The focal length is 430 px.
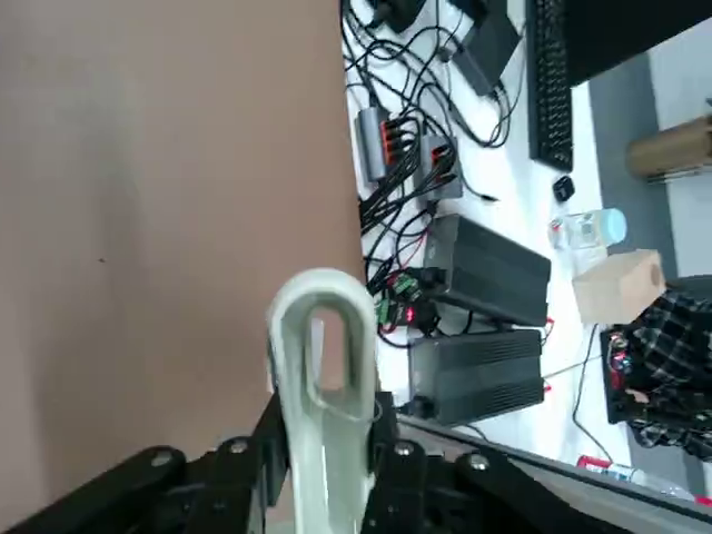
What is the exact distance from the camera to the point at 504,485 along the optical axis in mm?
93

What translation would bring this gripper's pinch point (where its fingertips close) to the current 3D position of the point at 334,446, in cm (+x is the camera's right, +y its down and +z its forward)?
(0.0, 1.3, 0.1)

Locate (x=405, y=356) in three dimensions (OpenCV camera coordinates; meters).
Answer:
(0.066, 0.115, 0.599)

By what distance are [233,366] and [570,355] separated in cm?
67.5

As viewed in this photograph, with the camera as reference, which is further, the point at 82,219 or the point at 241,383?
the point at 241,383

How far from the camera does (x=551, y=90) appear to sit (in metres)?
0.840

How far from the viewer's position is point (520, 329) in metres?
0.674

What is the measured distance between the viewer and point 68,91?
15.18 inches

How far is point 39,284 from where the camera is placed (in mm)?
362

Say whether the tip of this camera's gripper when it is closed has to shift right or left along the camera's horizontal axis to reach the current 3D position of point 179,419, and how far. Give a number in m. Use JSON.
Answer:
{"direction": "left", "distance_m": 0.165}

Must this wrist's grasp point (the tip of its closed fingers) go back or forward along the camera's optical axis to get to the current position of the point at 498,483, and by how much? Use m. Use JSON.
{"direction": "back", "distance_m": 0.062}

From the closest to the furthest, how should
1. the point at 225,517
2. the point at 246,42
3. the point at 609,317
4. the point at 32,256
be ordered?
the point at 225,517 < the point at 32,256 < the point at 246,42 < the point at 609,317

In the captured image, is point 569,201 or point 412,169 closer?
point 412,169

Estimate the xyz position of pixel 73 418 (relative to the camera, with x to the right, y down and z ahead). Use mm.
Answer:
(-245, 126, 369)

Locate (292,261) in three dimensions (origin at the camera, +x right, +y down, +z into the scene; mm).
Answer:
(-77, -13, 503)

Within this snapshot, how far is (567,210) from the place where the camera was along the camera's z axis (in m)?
0.877

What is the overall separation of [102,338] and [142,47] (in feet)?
0.941

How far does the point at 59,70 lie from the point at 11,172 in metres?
0.103

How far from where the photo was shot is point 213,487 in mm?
88

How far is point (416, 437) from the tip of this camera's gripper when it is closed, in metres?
0.319

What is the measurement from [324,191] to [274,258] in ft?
0.358

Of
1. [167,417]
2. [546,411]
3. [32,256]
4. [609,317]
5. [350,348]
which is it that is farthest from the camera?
[609,317]

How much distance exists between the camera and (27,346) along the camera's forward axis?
0.354m

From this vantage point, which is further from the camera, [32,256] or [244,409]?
[244,409]

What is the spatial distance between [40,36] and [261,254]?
275mm

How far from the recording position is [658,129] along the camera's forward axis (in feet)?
9.348
